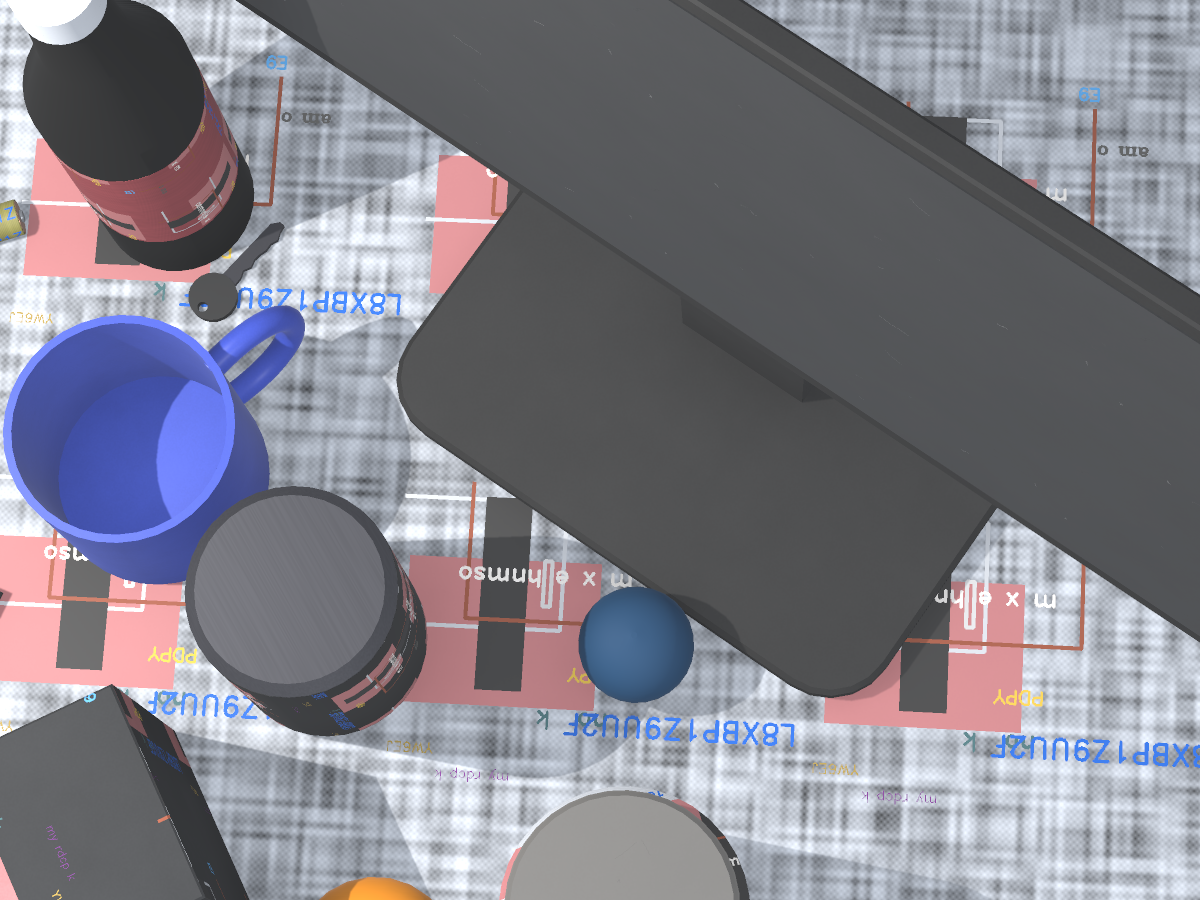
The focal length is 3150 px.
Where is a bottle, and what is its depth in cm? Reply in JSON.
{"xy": [136, 129], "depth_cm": 108.1}
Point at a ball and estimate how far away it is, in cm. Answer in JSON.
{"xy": [636, 644], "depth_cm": 114.2}
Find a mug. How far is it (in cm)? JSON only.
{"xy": [142, 435], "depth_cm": 120.8}
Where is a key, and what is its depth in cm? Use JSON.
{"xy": [226, 283], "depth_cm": 122.0}
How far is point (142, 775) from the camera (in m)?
1.060
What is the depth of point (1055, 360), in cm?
89.1
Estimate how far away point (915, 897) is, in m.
1.159
